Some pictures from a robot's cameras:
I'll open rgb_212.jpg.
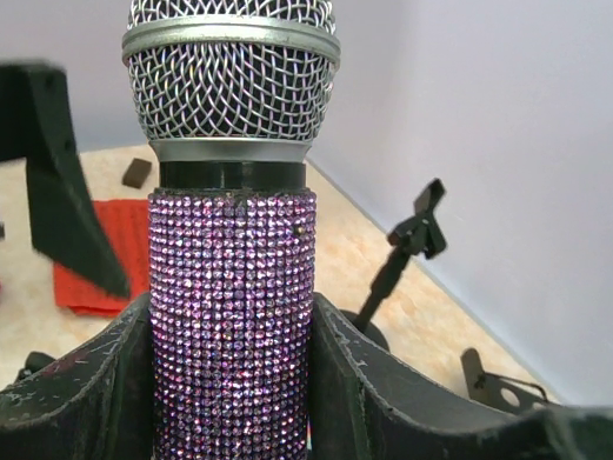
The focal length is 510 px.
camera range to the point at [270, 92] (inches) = 4
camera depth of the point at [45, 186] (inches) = 10
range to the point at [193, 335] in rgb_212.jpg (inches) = 4
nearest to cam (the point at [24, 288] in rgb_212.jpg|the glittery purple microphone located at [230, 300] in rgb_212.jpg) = glittery purple microphone located at [230, 300] in rgb_212.jpg
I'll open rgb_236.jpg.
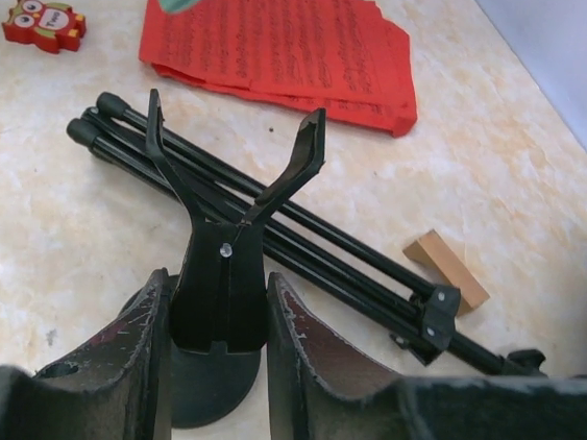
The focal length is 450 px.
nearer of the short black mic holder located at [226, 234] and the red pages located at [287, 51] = short black mic holder
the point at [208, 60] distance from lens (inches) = 19
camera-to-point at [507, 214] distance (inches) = 20
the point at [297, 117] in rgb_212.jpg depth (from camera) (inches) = 4
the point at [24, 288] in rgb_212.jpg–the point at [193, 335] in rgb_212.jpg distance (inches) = 21
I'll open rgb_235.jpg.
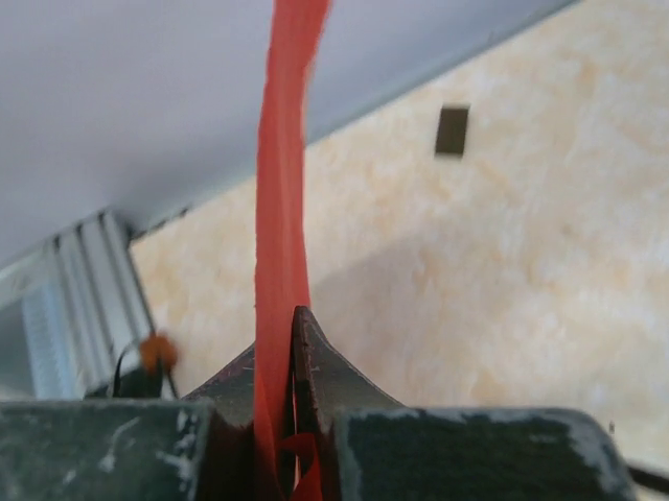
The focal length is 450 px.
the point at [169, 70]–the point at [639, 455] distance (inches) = 20
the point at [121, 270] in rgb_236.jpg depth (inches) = 13
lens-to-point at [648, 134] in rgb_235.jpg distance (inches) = 19
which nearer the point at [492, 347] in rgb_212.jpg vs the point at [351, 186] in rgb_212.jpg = point at [492, 347] in rgb_212.jpg
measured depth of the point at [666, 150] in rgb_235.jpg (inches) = 18
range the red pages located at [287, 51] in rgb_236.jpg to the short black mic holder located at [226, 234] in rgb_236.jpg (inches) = 17
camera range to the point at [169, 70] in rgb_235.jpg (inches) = 17
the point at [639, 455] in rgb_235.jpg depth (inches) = 13
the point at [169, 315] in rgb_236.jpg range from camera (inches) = 4
